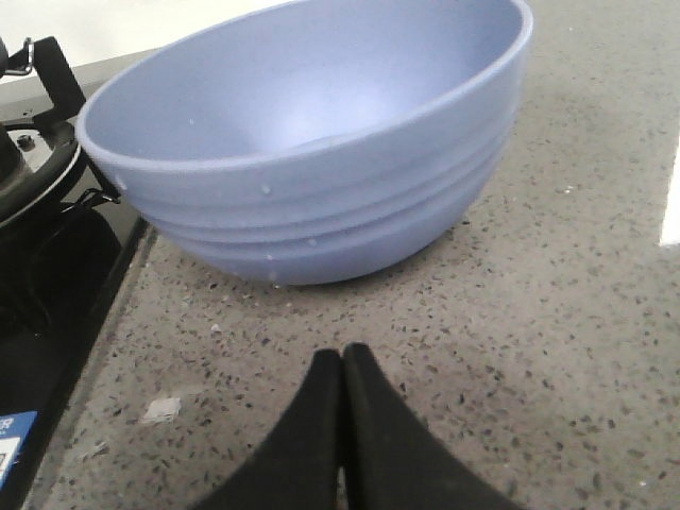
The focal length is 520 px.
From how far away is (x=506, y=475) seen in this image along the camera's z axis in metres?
0.13

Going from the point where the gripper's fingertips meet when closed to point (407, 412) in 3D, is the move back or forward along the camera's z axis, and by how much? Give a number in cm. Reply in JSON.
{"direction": "back", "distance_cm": 3.2}

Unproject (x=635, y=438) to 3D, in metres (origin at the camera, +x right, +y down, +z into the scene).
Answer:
(0.070, 0.047, 0.126)

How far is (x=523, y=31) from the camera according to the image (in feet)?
0.47

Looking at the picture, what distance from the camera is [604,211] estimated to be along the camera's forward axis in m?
0.19

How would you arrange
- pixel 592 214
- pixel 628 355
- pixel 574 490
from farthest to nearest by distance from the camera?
1. pixel 592 214
2. pixel 628 355
3. pixel 574 490

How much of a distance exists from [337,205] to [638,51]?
25.3cm

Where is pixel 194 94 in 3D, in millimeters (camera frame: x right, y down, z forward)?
(-65, -66, 230)

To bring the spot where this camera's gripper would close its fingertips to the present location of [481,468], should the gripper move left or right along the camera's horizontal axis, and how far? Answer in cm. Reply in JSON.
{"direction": "right", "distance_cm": 3.3}

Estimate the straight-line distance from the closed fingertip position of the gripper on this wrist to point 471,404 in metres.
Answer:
0.04

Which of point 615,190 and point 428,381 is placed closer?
point 428,381

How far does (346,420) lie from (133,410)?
101mm

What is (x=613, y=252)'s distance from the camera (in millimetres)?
177

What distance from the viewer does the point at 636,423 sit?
0.13 meters

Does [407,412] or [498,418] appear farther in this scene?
[498,418]

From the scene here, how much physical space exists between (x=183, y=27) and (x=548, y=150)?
0.42m

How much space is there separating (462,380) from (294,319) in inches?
2.45

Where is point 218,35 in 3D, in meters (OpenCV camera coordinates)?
(-0.056, -0.093, 0.233)

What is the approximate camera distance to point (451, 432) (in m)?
0.14

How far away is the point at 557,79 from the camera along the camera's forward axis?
0.946 ft

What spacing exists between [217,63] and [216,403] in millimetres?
151

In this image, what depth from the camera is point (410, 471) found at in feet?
0.23

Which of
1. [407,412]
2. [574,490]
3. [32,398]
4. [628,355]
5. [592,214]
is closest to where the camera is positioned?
[407,412]

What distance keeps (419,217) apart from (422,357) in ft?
0.14

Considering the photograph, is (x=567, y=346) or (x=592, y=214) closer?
(x=567, y=346)

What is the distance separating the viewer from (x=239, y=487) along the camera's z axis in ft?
0.22

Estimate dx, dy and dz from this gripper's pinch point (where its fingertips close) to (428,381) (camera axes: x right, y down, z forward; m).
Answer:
(0.024, 0.008, 0.033)
